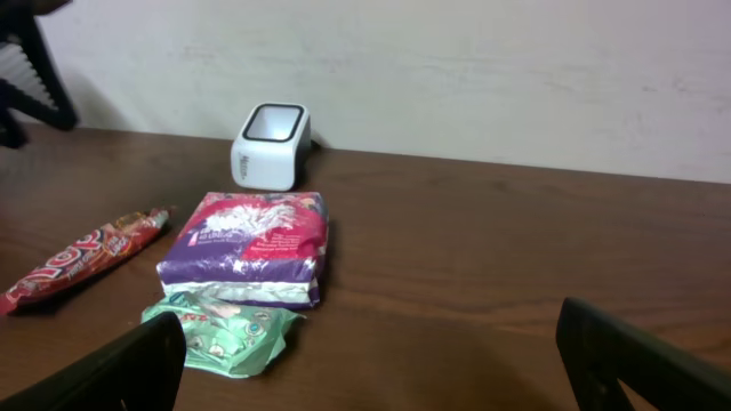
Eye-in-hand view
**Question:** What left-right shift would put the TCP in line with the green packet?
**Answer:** Left by 9 centimeters.

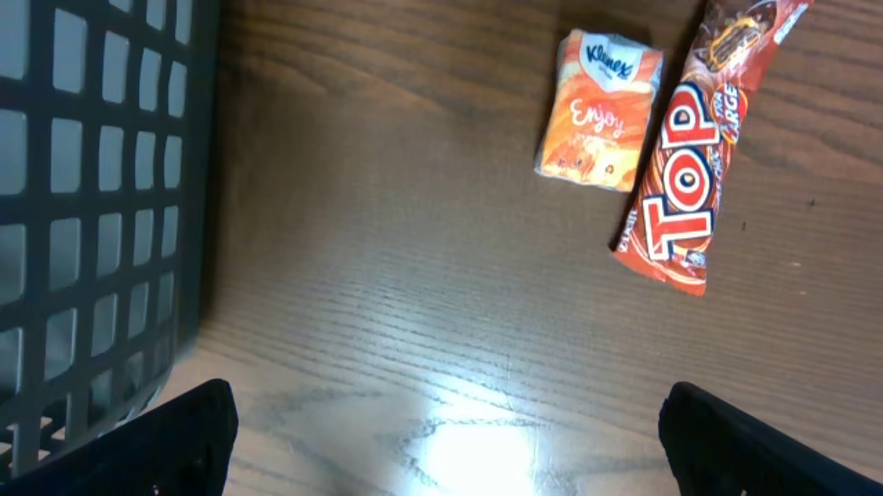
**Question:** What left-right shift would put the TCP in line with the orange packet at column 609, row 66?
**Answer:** Right by 8 centimeters.

